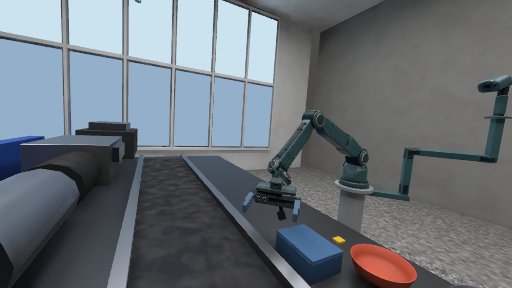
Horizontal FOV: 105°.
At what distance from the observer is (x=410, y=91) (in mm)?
3752

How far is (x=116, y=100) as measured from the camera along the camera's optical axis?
11.813ft

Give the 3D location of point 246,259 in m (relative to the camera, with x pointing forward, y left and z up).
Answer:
(0.453, 0.022, -0.266)

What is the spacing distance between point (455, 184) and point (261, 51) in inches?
180.36

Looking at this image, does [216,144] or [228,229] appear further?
[216,144]

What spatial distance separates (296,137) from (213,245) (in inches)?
17.92

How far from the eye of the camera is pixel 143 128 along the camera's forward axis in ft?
12.649

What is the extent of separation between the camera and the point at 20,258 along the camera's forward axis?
1.135 feet

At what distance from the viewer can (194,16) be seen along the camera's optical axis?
4055 mm

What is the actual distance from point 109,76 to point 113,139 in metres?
3.153

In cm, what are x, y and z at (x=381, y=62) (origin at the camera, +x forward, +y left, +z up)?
(422.9, -269.4, 174.9)

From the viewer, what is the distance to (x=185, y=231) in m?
0.550

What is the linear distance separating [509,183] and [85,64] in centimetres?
668.2

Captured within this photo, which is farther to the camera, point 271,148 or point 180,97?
point 271,148

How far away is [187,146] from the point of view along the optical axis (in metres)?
4.357

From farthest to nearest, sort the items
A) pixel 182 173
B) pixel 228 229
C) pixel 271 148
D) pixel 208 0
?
1. pixel 271 148
2. pixel 208 0
3. pixel 182 173
4. pixel 228 229

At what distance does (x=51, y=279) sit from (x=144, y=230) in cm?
18.2

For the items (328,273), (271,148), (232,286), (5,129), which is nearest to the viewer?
(232,286)

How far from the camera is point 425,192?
11.576 ft

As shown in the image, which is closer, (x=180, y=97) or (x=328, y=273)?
(x=328, y=273)

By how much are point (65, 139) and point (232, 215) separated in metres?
1.050

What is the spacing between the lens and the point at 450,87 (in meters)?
3.255

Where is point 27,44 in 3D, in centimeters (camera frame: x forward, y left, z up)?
(299.9, 347.8, 151.5)
